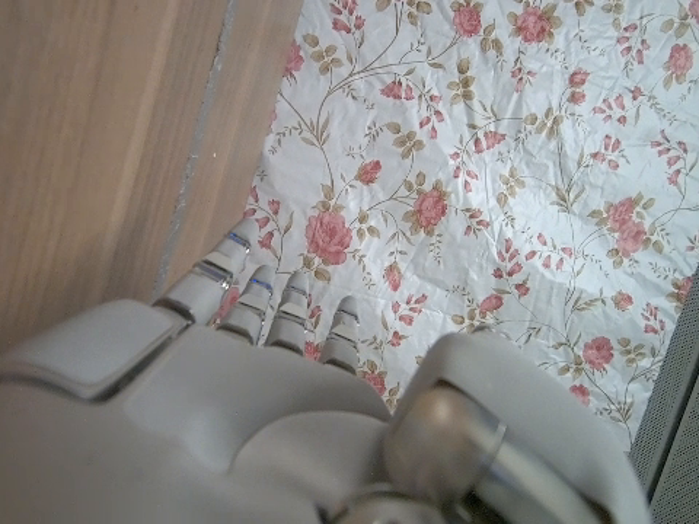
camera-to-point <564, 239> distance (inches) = 25
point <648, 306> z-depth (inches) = 26
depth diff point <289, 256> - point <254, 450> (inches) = 19
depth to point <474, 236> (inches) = 23
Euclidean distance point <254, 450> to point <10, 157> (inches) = 5
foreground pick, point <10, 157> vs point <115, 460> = point <115, 460>
